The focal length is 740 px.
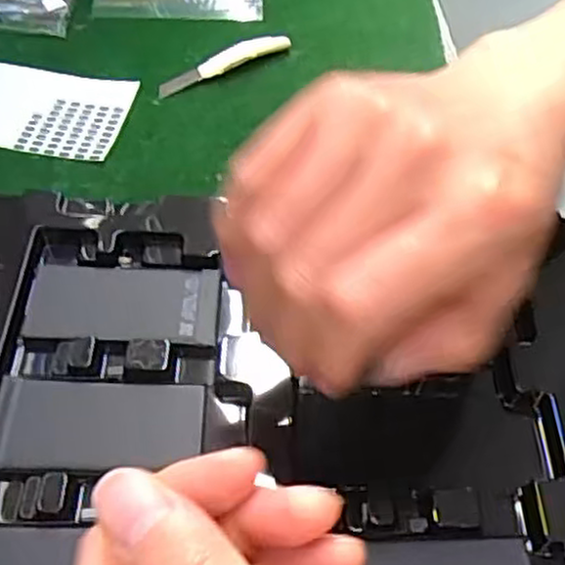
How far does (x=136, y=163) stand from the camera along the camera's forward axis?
391 mm

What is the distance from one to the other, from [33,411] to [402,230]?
0.518ft

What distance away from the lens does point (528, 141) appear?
22.2 centimetres

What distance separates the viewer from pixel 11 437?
0.266m

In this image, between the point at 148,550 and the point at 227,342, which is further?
the point at 227,342

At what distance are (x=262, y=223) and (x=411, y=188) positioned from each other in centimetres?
4.3

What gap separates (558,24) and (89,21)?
0.285 m

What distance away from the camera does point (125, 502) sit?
6.30 inches

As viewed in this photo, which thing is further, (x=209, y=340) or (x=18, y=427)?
(x=209, y=340)

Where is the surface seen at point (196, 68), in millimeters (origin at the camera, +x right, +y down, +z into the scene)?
(-50, -125, 431)

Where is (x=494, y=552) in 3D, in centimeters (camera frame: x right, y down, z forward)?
(7.0, 9.0, 25.1)

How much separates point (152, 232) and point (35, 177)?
0.316ft

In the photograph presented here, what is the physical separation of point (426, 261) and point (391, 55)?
29.3 cm

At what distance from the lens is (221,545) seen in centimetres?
15.5

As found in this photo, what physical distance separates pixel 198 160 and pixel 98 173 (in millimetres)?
53

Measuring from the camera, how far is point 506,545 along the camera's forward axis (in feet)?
0.826

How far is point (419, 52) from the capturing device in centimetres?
45.0

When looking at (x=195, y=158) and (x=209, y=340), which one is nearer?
(x=209, y=340)

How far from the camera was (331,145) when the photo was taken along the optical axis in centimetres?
21.3

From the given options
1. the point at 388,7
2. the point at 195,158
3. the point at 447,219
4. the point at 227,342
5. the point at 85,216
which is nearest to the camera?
the point at 447,219

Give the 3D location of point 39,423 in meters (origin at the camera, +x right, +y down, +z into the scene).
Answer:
(-0.089, 0.052, 0.271)

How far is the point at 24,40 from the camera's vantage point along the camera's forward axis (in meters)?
0.445

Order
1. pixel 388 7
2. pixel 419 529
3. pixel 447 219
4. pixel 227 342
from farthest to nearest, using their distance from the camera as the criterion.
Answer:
pixel 388 7, pixel 227 342, pixel 419 529, pixel 447 219
